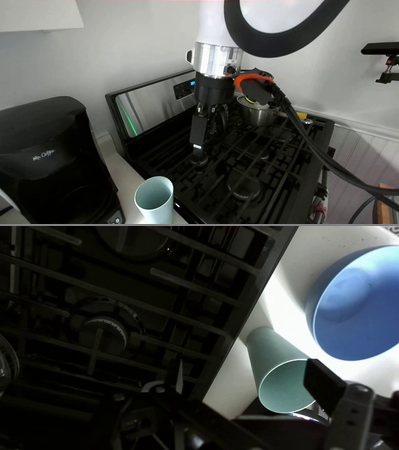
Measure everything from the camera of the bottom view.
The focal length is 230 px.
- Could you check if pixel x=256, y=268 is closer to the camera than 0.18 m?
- No
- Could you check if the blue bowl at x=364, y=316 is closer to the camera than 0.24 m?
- No
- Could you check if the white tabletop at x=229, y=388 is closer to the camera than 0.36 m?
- No
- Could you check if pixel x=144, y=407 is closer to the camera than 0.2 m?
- Yes
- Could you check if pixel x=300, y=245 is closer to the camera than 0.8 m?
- Yes
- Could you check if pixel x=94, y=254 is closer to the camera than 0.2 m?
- No
